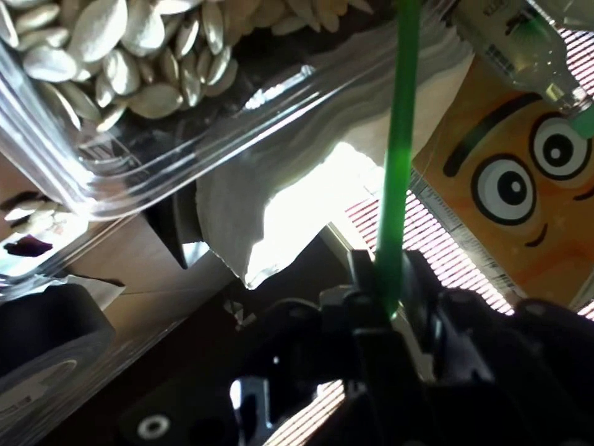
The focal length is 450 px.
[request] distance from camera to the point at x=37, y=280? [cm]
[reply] 30.3 cm.
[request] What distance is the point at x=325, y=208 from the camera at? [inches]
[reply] 12.5 in.
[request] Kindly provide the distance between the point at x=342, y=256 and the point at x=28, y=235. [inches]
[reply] 43.0 in.
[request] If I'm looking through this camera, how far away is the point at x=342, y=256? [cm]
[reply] 130.9 cm.
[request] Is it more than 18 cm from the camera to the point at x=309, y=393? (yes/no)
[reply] No.
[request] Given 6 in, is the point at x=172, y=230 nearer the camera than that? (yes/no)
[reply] No.
